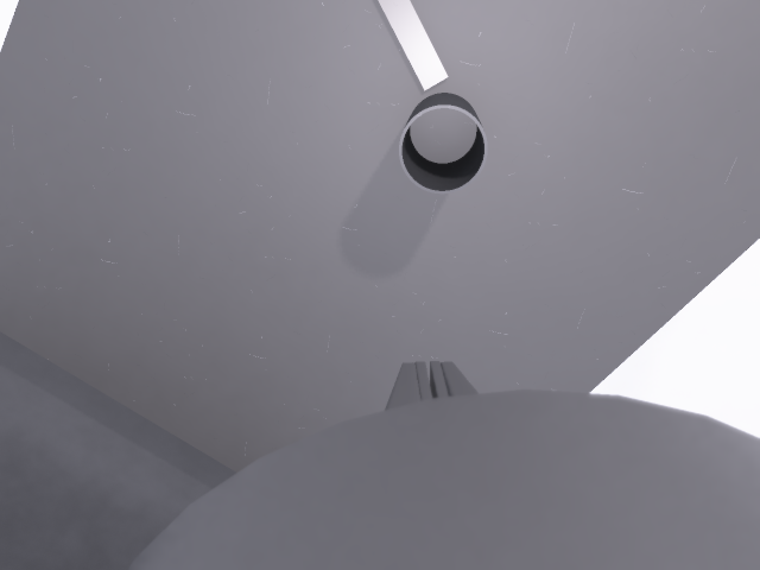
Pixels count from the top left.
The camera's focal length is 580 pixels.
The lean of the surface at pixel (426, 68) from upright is 90°.
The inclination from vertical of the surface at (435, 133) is 90°.
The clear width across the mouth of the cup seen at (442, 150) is 5.3 centimetres.
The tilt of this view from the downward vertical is 25°.
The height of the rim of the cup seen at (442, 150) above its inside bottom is 8.1 centimetres.
